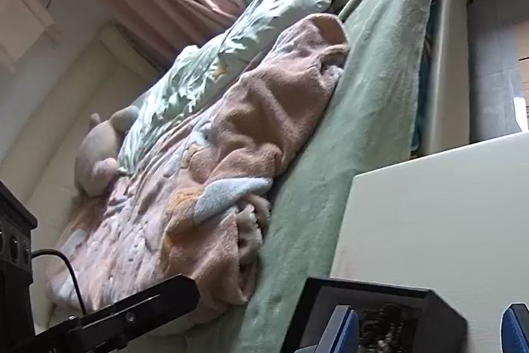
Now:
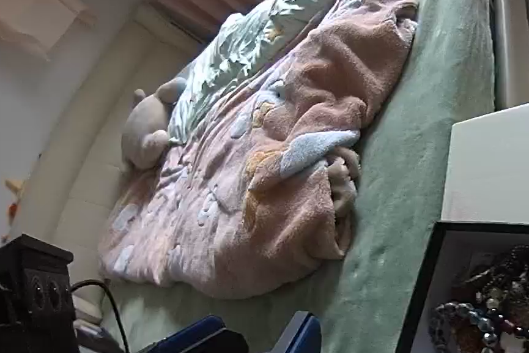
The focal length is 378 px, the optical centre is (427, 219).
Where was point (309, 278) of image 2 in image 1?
[217, 321]
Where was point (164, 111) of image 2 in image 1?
[116, 139]
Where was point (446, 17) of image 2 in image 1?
[370, 64]
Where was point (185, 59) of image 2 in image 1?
[142, 86]
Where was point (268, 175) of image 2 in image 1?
[183, 219]
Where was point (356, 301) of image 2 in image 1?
[253, 347]
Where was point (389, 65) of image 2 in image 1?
[308, 112]
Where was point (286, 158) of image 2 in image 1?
[200, 202]
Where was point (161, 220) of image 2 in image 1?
[103, 250]
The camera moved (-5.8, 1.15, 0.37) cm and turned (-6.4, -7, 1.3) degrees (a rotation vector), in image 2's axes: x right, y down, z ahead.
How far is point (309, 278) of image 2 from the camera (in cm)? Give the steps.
Same point in image 1: (217, 321)
Lens distortion: too large to triangulate
Depth by eye ≈ 41.9 cm
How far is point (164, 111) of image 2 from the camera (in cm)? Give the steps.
Same point in image 1: (116, 139)
Lens distortion: too large to triangulate
Depth by eye ≈ 121.7 cm
